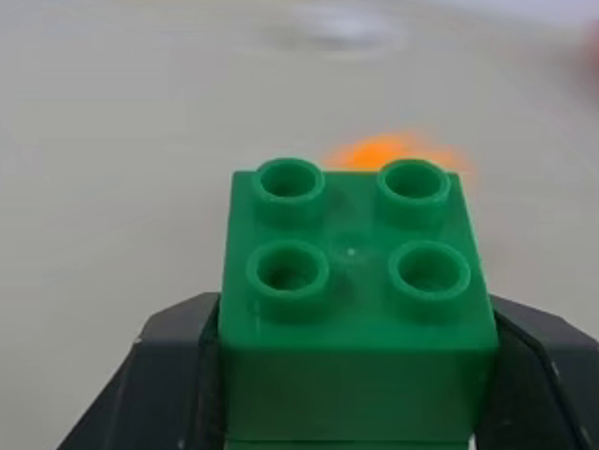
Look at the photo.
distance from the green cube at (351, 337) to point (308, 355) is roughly 0.5 centimeters
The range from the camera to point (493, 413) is 8.5 centimeters.
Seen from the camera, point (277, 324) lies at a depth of 8.5 centimeters.
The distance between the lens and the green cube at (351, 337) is 8.3 centimeters.
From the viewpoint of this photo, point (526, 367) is 7.6 centimeters away.
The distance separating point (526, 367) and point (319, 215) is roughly 3.3 centimeters.
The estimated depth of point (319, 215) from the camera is 9.7 centimeters.
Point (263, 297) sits 8.3 centimeters from the camera.
